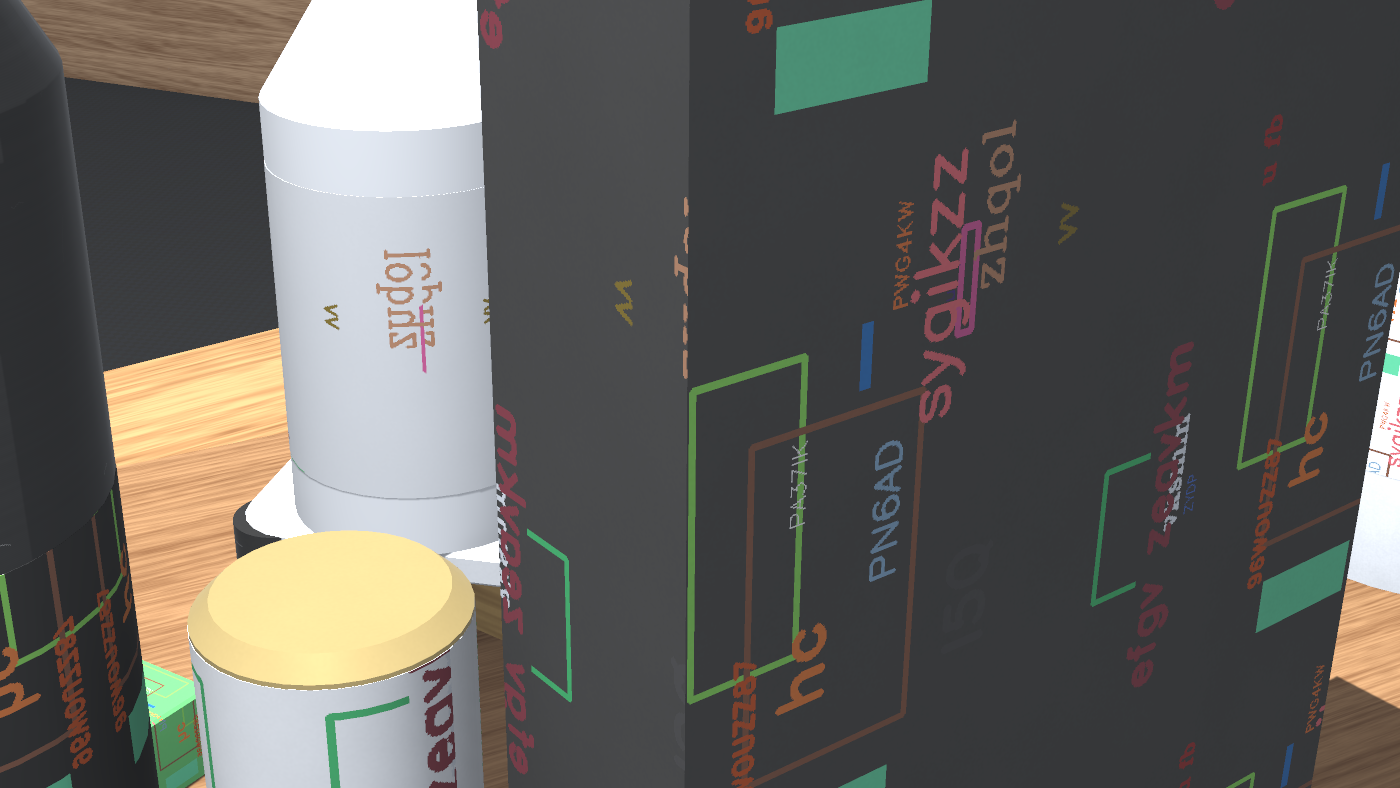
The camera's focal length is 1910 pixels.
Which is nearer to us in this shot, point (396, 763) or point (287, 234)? Point (396, 763).
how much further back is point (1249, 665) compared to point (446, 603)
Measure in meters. 0.061 m.
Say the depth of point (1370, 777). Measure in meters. 0.531 m.
